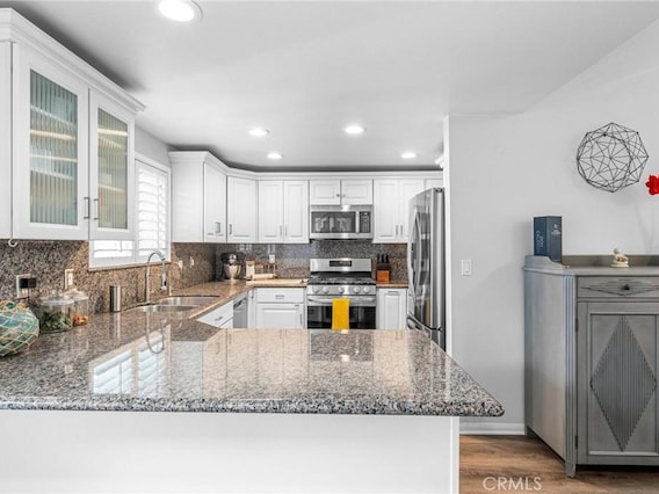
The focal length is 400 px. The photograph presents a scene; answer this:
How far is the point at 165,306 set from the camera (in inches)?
119

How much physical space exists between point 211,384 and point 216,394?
8 cm

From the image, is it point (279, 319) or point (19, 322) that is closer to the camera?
point (19, 322)

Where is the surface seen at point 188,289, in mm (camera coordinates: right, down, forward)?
(-1392, 418, 3884)

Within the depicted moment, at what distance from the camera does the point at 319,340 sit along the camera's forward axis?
1739 millimetres

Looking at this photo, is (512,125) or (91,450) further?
(512,125)

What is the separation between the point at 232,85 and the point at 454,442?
6.88 ft

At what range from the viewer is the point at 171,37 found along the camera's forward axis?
1741 millimetres

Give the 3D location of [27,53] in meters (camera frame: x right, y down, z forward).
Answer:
(-1.11, -0.71, 1.43)

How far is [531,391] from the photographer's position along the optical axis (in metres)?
2.83

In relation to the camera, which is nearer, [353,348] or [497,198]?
[353,348]

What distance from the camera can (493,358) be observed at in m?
2.94

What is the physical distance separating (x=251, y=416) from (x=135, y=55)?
5.70ft

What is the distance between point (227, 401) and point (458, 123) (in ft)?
8.63

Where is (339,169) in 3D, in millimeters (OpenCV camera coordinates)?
(118, -944, 4868)

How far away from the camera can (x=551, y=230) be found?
263cm

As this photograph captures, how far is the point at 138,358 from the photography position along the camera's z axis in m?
1.41

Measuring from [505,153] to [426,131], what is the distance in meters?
0.66

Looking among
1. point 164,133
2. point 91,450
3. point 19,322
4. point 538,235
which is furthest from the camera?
point 164,133

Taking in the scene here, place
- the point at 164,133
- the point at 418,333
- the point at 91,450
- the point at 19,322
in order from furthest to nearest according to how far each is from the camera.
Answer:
the point at 164,133
the point at 418,333
the point at 19,322
the point at 91,450

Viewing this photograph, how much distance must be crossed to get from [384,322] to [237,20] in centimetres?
343

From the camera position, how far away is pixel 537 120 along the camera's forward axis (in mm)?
2928

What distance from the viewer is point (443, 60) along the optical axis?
2.02m
